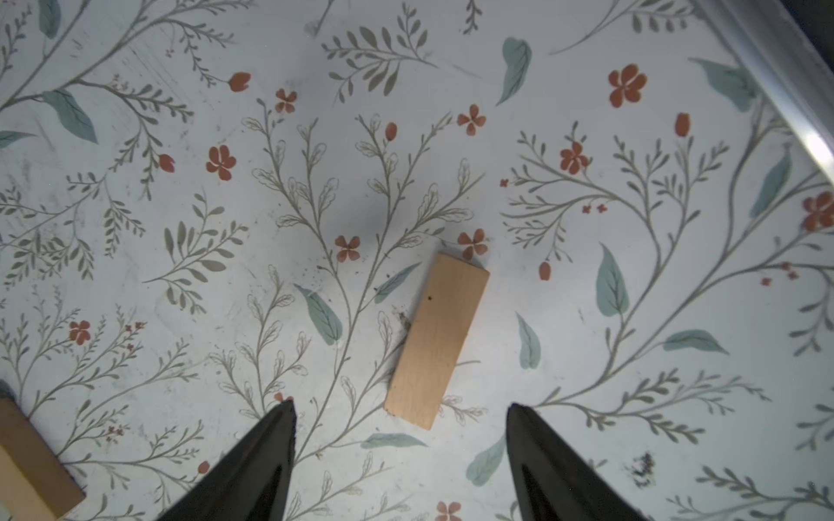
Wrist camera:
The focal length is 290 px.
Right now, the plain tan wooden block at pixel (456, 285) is 5.7cm from the gripper tips.
